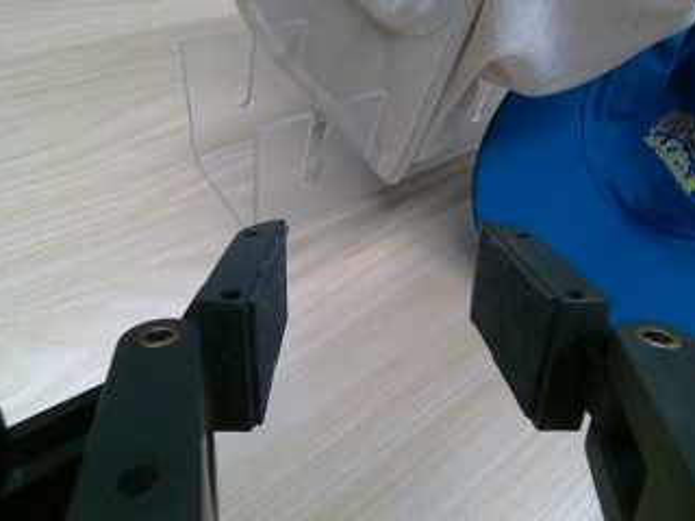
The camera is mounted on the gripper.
The spot at pixel x=400, y=352 is how far from the camera, in inches? Tell me briefly.
Answer:
Somewhere near 8.1 inches.
So how far away from us is the spot at pixel x=420, y=463 in this picture, in inches? Answer in a sentence.
Answer:
The camera is 7.1 inches from the spot at pixel x=420, y=463.
Depth to the spot at pixel x=546, y=424, please. [inches] Tell me briefly.
Answer:
3.3 inches.
Quick one: depth of the spot at pixel x=598, y=422, in inches? Answer in a sentence.
Answer:
I'd estimate 3.0 inches.
Report the depth value at the spot at pixel x=237, y=81. [inches] Tell me briefly.
Answer:
Around 9.1 inches.
Estimate the true distance between the spot at pixel x=420, y=463 and the spot at pixel x=400, y=352. [inches] Tell me briefly.
Answer:
Roughly 1.8 inches in a straight line.
